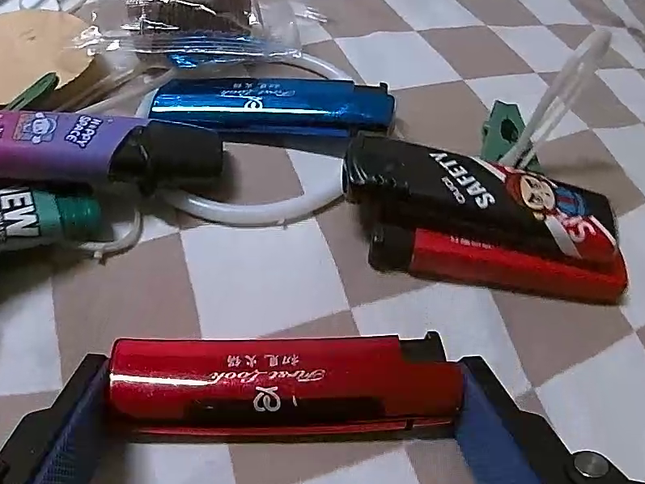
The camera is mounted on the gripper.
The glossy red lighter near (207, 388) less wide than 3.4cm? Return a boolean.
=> true
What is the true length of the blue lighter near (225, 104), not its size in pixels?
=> about 8.0cm
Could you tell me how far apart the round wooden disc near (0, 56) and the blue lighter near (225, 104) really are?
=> about 9.1cm
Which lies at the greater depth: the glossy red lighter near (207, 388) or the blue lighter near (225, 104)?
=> the blue lighter
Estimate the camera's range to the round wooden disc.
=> about 15.7cm
